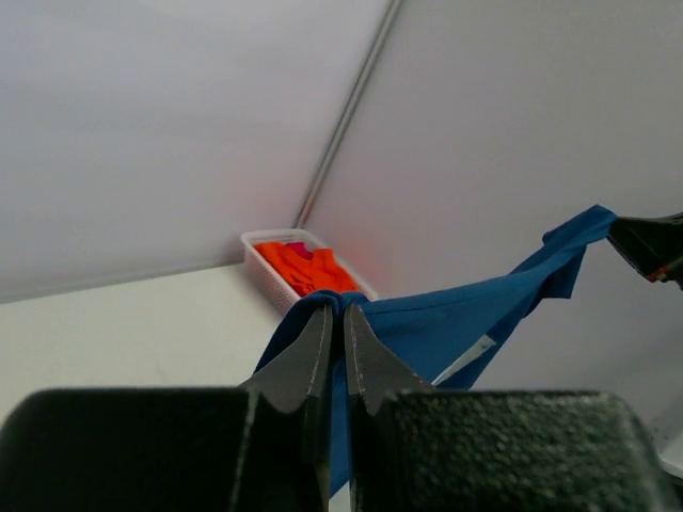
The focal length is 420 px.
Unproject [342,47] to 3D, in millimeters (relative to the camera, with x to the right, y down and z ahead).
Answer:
(-4, -509, 985)

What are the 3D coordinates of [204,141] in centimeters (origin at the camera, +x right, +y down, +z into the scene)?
(-29.6, -25.8, 88.5)

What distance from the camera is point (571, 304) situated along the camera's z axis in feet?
2.908

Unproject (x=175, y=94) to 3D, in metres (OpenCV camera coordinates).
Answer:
(-0.314, -0.315, 0.777)

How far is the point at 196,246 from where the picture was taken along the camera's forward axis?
1.066 metres

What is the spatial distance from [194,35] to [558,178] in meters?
0.750

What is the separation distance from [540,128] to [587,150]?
103mm

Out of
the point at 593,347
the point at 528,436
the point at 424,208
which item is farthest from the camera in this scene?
the point at 424,208

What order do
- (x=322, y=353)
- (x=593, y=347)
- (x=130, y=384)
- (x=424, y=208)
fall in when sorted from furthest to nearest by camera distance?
(x=424, y=208), (x=593, y=347), (x=130, y=384), (x=322, y=353)

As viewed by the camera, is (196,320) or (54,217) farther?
(196,320)

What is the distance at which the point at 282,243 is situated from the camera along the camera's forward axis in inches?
48.23

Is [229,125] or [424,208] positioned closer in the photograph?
[229,125]

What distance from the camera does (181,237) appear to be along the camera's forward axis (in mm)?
1011

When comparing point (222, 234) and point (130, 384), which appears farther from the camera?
point (222, 234)

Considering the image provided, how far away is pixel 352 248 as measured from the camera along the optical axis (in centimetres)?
120.5

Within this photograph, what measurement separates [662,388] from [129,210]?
1.124 metres

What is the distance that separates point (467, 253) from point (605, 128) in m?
0.371

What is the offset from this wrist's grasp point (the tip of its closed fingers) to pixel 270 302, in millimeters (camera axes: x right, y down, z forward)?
(-189, 86, 942)

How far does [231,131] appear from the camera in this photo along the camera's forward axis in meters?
0.919

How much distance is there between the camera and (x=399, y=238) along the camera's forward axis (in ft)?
3.624

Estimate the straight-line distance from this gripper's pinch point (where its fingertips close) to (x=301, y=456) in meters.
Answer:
0.097

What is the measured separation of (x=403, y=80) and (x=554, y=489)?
1115 mm

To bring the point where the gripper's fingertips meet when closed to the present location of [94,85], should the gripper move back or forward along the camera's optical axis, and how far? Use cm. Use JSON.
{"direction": "forward", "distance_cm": 52.5}

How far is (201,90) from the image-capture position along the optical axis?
80.7 cm

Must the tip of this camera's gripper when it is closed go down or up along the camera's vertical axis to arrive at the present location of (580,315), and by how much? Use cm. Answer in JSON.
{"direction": "down", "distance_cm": 9.4}

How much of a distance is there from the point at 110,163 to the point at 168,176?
0.402 feet

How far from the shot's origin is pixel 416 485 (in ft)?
0.096
